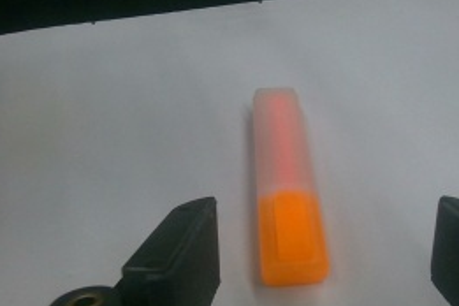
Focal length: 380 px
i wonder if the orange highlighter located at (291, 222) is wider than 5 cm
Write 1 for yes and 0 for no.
0
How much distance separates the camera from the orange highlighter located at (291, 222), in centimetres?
That's 15.3 cm.
